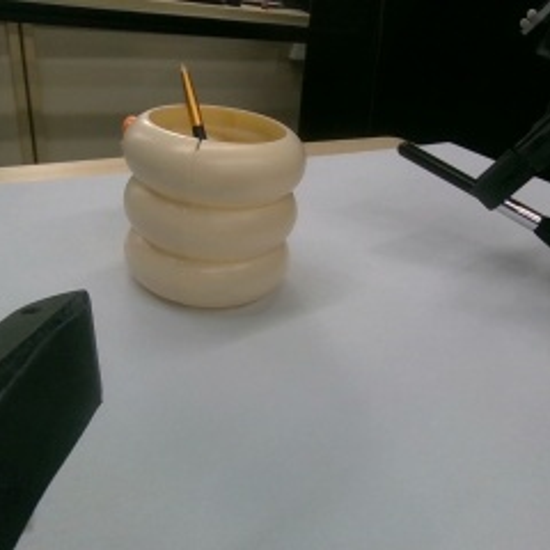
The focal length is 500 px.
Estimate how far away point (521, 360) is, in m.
0.30
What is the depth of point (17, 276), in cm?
29.7
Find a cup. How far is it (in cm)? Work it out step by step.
Position in the image: (211, 207)
Edges: (124, 206), (294, 206)
Size in pixels = 294 − 124 = 170 px
True size ≈ 9.5 cm
Distance from the camera = focal length × true size / size in pixels = 500 × 9.5 / 170 = 27.9 cm
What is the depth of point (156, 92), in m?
1.58
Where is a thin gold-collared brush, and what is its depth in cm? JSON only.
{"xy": [189, 83], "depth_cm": 30.1}
